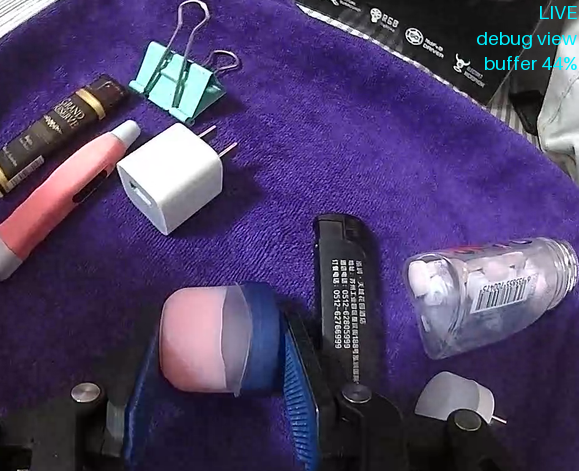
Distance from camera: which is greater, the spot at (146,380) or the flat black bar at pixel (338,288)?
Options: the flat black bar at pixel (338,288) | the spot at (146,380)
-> the flat black bar at pixel (338,288)
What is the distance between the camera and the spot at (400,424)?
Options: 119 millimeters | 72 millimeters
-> 72 millimeters
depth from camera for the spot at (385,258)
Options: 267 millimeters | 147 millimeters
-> 147 millimeters
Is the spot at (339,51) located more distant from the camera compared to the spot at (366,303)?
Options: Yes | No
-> Yes
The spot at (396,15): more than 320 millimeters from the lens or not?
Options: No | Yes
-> No
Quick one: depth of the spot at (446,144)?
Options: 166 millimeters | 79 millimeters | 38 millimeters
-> 166 millimeters
